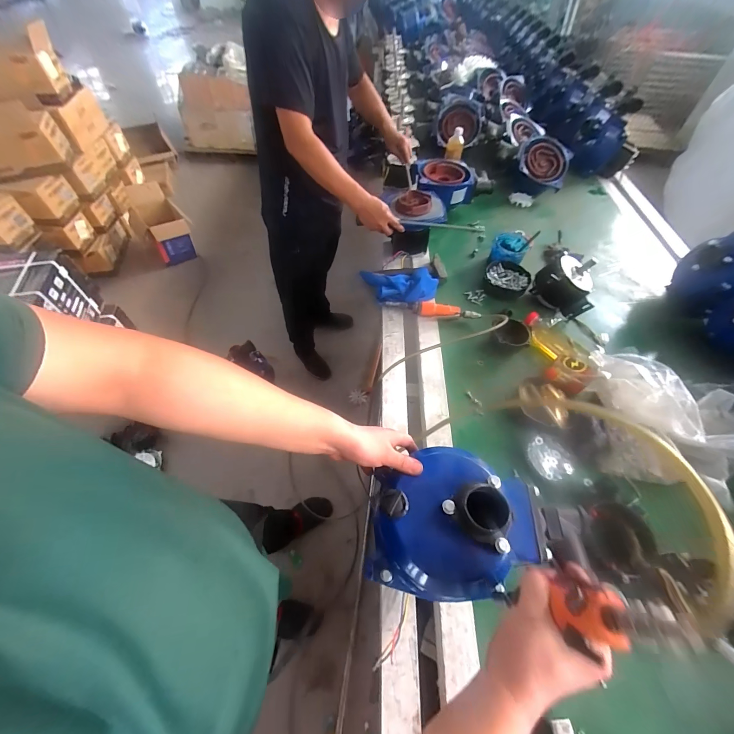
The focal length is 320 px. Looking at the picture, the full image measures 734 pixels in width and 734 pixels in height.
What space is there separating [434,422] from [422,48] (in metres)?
2.508

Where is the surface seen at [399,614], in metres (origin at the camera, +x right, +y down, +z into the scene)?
(0.057, 0.433, 0.562)

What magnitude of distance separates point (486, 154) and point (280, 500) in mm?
1695

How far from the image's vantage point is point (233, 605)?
0.965 feet

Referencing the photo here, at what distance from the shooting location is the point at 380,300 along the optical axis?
1.018 metres

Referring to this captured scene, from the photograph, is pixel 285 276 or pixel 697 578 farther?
pixel 285 276

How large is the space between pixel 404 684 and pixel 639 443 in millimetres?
682

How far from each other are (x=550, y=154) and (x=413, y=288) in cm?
93.3

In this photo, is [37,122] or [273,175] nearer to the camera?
[273,175]

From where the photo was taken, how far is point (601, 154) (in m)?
1.358

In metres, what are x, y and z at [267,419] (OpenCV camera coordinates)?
(-0.123, 0.065, 0.400)

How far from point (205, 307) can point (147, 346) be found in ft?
7.515

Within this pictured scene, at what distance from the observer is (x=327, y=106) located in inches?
37.12

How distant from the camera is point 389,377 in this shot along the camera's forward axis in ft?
2.821

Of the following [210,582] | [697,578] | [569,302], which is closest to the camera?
[210,582]

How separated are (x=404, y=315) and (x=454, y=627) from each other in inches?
29.43

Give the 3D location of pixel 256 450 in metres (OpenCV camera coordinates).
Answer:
(-0.455, 0.344, 1.320)

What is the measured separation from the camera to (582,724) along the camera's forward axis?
51.4 centimetres

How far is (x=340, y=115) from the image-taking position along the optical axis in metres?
0.976

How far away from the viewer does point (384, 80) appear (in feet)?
6.838

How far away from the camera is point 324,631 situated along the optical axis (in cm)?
120.4

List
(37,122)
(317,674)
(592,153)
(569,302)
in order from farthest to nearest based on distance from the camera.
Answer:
(37,122)
(592,153)
(317,674)
(569,302)
